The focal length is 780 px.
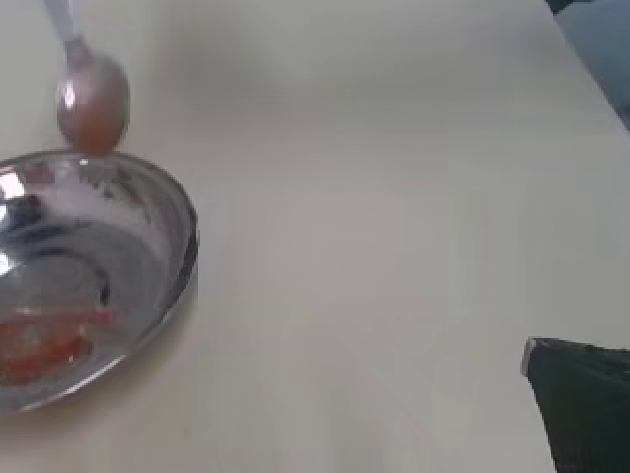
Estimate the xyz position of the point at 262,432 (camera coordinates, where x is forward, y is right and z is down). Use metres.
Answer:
(0.250, -0.017, 0.064)

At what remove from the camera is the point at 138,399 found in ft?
0.86

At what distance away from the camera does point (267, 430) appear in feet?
0.82

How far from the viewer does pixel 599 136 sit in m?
0.36

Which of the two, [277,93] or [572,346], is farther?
[277,93]

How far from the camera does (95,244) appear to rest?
0.30 metres

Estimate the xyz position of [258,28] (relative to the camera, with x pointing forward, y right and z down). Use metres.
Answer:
(0.461, -0.034, -0.121)

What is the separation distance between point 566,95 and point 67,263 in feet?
0.79

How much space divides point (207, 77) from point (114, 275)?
0.539ft

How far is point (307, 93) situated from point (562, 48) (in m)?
0.13

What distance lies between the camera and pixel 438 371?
0.26m

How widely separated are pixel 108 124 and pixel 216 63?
0.15 m

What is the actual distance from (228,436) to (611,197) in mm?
183

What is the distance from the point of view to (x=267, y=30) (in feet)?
1.50

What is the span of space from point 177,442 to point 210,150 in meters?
0.17

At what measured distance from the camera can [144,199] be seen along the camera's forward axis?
1.001 ft

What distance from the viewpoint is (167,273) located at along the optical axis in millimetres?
286

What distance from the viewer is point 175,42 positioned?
459 millimetres

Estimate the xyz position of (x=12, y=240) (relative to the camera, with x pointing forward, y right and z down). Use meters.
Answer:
(0.309, -0.125, 0.001)
